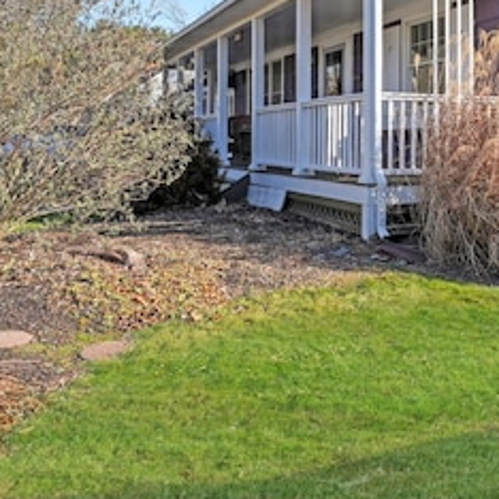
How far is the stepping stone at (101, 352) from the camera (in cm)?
460.9
